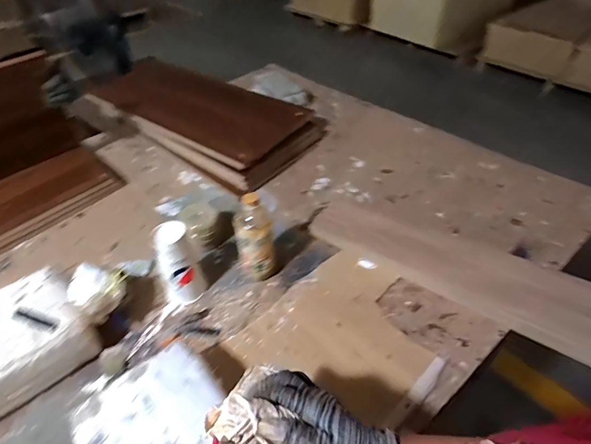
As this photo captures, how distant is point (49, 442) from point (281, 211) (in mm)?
702

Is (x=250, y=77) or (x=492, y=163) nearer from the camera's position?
(x=492, y=163)

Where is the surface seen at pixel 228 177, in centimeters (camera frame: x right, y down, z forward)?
(-18.6, -12.1, 103.5)

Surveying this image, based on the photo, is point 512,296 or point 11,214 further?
point 11,214

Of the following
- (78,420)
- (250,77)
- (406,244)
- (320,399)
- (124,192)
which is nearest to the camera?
(320,399)

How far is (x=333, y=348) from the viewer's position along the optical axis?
0.71m

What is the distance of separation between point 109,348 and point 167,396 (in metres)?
0.23

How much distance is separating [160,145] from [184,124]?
0.15 metres

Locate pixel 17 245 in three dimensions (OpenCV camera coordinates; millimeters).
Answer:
(-702, 60, 902)

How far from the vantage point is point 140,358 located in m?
0.69

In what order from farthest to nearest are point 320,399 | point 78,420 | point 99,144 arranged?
point 99,144, point 78,420, point 320,399

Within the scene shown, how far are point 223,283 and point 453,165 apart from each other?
70.5cm

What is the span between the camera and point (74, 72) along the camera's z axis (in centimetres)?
173.9

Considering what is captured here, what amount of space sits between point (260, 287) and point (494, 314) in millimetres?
439

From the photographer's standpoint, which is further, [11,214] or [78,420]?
[11,214]

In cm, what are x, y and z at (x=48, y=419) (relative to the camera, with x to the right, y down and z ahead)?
(-44.2, 35.2, 64.2)

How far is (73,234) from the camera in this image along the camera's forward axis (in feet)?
3.04

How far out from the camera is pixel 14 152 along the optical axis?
1.11m

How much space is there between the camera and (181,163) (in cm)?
112.9

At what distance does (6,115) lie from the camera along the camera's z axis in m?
1.07

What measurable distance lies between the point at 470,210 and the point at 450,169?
16.1 centimetres

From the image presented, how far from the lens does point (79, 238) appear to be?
92.0cm

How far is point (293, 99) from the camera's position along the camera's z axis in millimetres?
1347
